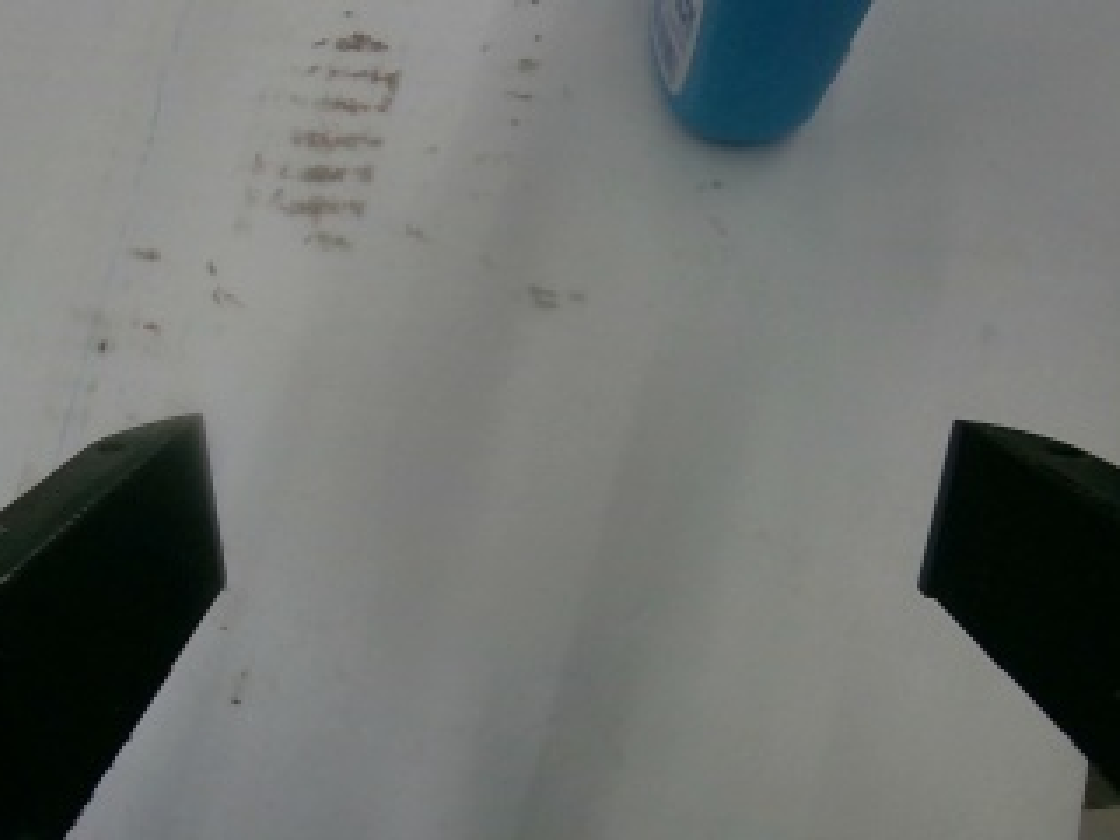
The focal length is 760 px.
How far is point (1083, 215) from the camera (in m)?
0.211
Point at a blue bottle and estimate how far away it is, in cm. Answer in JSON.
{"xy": [747, 54], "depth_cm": 18.3}
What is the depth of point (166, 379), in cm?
22.9
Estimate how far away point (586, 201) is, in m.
0.225
